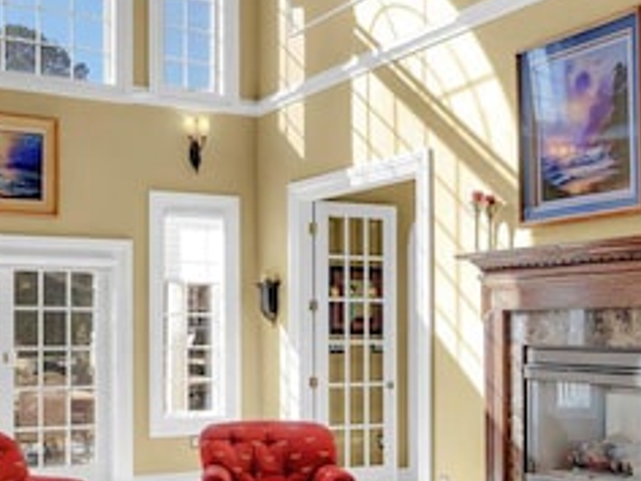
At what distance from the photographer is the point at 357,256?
830 centimetres

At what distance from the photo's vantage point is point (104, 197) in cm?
783

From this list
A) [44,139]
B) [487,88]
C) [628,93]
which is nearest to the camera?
[628,93]

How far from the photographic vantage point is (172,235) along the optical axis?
815 cm

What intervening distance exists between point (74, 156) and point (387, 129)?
263cm

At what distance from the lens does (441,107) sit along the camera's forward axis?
644 centimetres

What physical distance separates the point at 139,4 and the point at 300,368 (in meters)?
3.42

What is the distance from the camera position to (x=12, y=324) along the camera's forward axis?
24.3 ft

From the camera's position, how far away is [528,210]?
5.67 m

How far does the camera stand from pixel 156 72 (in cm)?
817

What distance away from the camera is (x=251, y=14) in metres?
8.66

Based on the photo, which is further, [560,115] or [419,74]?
[419,74]

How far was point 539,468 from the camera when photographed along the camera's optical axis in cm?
552

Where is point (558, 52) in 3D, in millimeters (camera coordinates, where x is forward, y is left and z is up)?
(5523, -1297, 1026)

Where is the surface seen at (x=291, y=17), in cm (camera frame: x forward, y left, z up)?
(818, 27, 187)

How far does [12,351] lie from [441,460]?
354 centimetres

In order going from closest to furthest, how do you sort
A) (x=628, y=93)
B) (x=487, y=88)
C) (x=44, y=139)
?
(x=628, y=93) < (x=487, y=88) < (x=44, y=139)

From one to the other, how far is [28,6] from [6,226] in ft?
6.19

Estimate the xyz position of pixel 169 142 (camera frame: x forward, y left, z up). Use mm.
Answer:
(8185, 1328, 842)

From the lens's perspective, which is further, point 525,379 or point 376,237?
point 376,237

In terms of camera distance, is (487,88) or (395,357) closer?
(487,88)

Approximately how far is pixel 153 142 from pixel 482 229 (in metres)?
3.29

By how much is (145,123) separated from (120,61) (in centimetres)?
56
